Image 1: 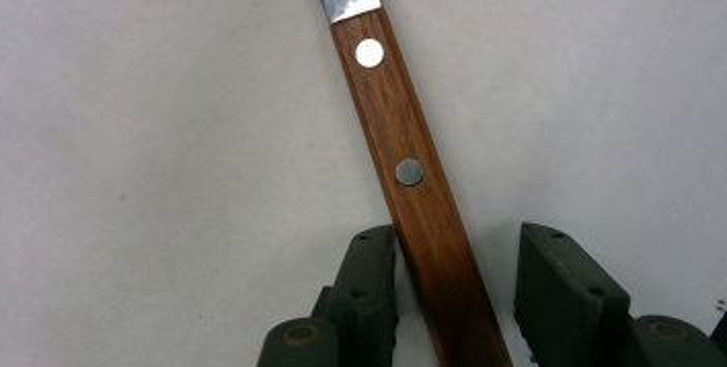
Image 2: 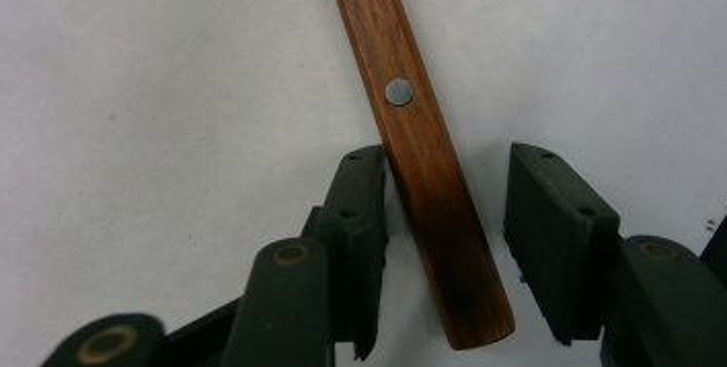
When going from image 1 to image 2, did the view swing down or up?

down

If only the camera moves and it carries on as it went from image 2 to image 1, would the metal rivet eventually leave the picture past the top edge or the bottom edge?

the bottom edge

